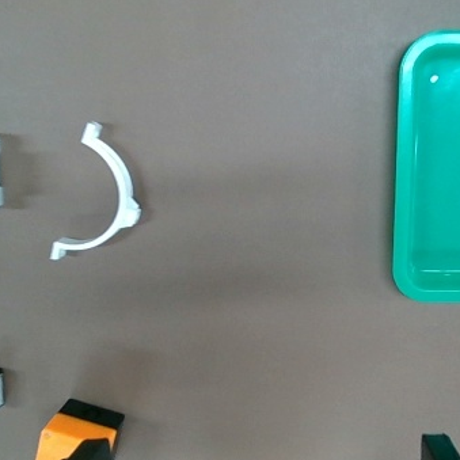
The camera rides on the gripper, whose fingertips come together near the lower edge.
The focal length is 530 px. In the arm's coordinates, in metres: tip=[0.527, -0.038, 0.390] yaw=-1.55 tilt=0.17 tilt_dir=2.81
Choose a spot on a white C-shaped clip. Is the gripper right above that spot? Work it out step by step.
White C-shaped clip: pixel (128, 212)
Spot straight below the gripper: (309, 207)
Offset right in the picture ≈ -0.186 m
Offset up in the picture ≈ -0.002 m
Picture right, in the arm's axes = (cos(yaw), sin(yaw)) = (cos(-1.55), sin(-1.55)) = (0.021, -1.000)
Picture up, in the arm's axes = (-sin(yaw), cos(yaw)) = (1.000, 0.021)
Move = offset right × picture right + offset up × picture up = -0.186 × (0.021, -1.000) + (-0.002) × (1.000, 0.021) = (-0.006, 0.186) m
New position = tip + move = (0.527, -0.038) + (-0.006, 0.186) = (0.521, 0.148) m
Distance to move = √((-0.006)² + 0.186²) = 0.186 m
Lined up (within 0.02 m)? 0.186 ≥ 0.02, so no
